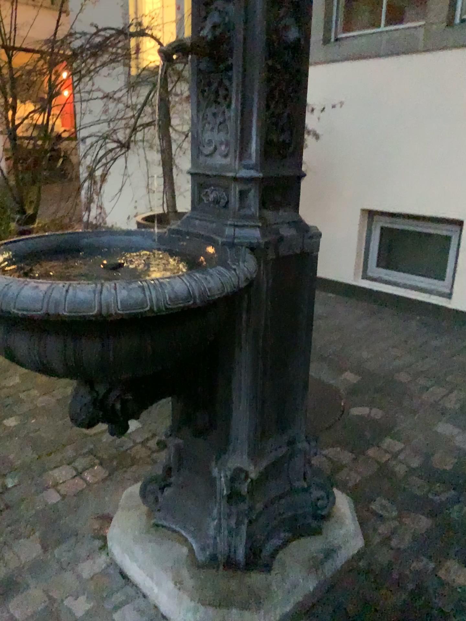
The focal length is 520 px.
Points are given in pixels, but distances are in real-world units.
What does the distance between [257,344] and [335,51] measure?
3.11m

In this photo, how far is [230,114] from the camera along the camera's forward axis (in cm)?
123

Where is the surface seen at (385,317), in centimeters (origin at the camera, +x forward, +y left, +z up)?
(362, -108, -10)

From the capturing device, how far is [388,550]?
164 cm

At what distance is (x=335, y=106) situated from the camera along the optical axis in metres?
3.84

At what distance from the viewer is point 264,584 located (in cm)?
139

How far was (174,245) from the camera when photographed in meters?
1.34

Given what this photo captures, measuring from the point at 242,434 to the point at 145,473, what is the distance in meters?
0.65

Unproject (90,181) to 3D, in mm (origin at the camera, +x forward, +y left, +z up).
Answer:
(2646, 729, 625)

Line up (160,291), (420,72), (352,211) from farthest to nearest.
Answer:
(352,211), (420,72), (160,291)

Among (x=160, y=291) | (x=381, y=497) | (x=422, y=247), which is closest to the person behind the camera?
(x=160, y=291)

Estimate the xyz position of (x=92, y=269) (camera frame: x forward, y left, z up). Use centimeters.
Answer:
(133, 36, 9)

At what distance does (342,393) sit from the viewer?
102 inches

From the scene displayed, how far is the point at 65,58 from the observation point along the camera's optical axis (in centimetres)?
272

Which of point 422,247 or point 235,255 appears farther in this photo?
point 422,247

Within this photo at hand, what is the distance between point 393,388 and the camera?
2.64m

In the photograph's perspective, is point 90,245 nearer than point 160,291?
No

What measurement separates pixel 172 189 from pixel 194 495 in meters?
1.52

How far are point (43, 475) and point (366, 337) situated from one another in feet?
6.82

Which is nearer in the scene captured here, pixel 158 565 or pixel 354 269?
pixel 158 565

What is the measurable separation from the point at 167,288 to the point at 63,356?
244 mm

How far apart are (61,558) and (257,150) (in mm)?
1380

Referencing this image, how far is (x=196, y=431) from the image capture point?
4.99 feet
